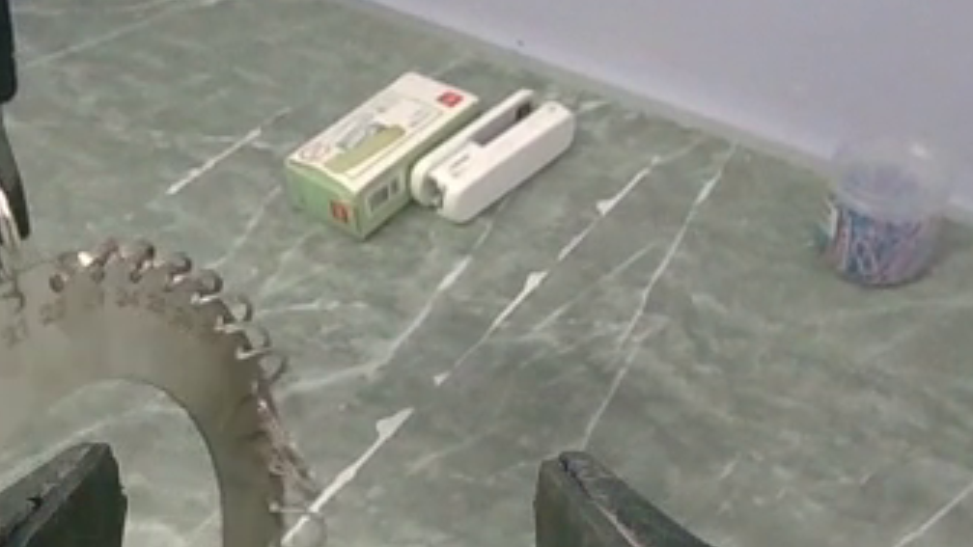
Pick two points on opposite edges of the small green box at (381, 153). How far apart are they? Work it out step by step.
Physical span ≈ 11.6 cm
Opposite edges: (308, 212), (459, 91)
Apparent span = √((459 - 308)² + (212 - 91)²) = 193 px
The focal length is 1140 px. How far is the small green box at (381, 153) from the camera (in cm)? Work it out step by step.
Depth = focal length × physical span / apparent span = 1140 × 11.6 / 193 = 68.5 cm
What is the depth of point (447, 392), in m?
0.558
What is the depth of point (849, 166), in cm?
57.3
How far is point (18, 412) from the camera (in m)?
0.211
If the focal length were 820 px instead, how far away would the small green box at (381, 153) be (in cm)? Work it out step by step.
Depth = focal length × physical span / apparent span = 820 × 11.6 / 193 = 49.3 cm
